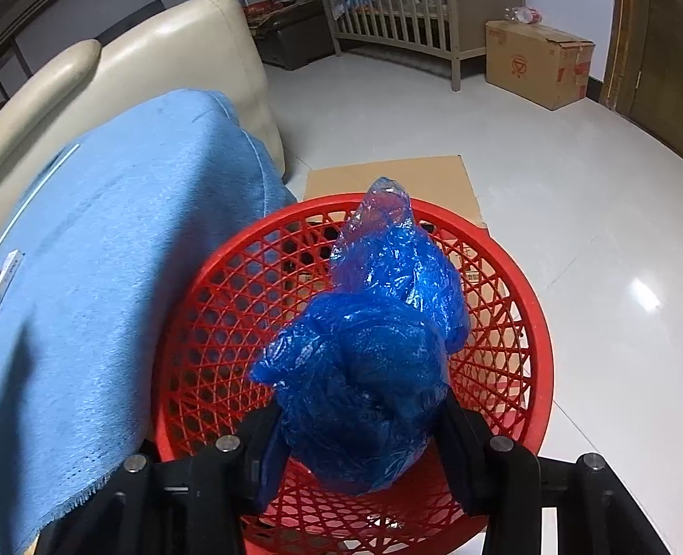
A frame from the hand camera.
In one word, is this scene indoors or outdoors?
Indoors
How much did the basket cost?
I can't tell the basket's price from a photo.
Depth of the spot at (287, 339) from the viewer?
Depth: 3.8 in.
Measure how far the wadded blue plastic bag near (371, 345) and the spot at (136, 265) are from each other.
Roughly 6.8 in in a straight line.
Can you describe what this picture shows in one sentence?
A gripper is at crumpled blue plastic over a red lattice basket, beside a cream seat draped with a blue cloth, with a cardboard box and a slatted wooden crib-like piece of furniture in the background.
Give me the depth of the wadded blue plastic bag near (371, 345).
Its depth is about 3.6 in.
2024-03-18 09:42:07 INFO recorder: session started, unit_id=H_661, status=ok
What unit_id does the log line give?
The unit_id is H_661.
